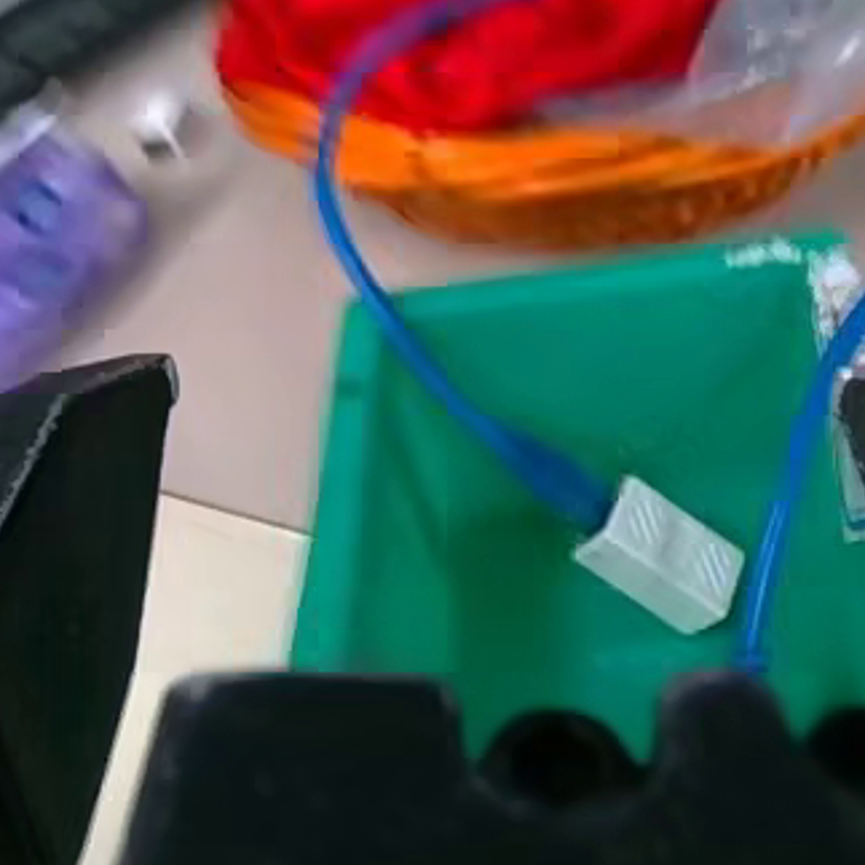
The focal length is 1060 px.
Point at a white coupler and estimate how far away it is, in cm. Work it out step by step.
Pixel: (660, 553)
Endpoints: (607, 520), (730, 605)
Span in the image = √((730 - 607)² + (605 - 520)²) = 150 px
True span ≈ 3.3 cm
Depth = focal length · true span / span in the image = 1060 · 3.3 / 150 = 23.3 cm
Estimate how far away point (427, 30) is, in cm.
34.7
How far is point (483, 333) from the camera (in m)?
0.251
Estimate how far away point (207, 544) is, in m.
0.312
